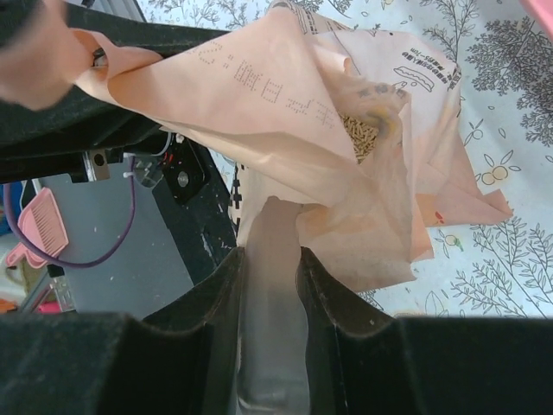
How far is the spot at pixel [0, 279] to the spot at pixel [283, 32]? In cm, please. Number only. 215.5
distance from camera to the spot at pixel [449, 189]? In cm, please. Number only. 24.2
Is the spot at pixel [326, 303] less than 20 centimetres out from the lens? yes
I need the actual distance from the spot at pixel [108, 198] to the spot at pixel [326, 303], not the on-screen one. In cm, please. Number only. 57.2
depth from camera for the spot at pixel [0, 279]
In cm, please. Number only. 169.9
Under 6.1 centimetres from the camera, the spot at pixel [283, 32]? no
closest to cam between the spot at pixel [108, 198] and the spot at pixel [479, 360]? spot at pixel [479, 360]
